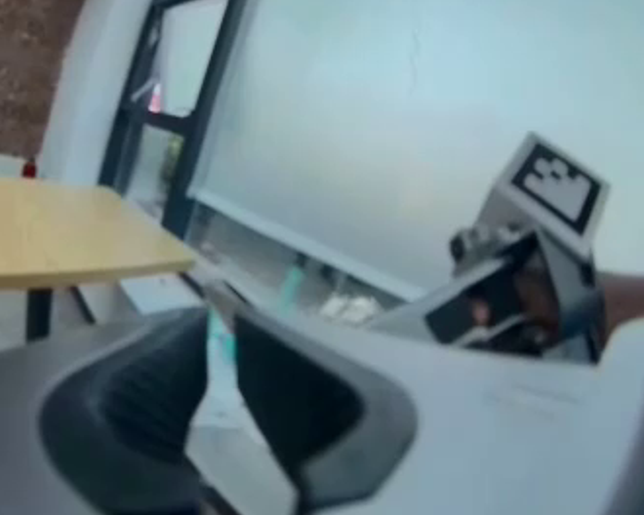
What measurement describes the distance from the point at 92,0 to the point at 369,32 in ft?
8.003

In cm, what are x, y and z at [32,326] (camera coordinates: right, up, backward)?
(-78.7, -27.5, -61.3)

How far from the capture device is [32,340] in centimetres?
62.7

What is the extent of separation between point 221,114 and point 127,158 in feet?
3.460

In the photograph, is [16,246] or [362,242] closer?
[16,246]

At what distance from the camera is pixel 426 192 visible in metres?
0.884

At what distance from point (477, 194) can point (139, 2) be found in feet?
7.184

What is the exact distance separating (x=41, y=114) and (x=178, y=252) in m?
2.670

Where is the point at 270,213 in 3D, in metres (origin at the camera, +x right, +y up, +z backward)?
(-0.192, 0.163, -1.124)

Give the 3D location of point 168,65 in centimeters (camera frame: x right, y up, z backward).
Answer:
(-91.3, 118.8, -139.5)

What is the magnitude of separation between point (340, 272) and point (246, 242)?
46.4cm

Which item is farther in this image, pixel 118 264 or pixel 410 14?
pixel 410 14

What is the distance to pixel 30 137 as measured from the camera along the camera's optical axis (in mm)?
1668

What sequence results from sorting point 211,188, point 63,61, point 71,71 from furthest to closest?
point 63,61
point 71,71
point 211,188

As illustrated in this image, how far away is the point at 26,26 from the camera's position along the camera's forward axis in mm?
1111

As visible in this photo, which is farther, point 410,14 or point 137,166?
point 137,166

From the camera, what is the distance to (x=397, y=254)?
37.19 inches

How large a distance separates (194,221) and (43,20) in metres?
2.520

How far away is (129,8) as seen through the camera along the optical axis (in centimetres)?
115.6

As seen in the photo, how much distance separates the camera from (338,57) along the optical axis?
3.017 feet

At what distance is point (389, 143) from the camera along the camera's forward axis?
2.964 ft

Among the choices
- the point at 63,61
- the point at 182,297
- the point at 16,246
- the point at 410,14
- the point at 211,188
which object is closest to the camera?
the point at 16,246

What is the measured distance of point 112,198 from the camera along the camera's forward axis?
2.768ft
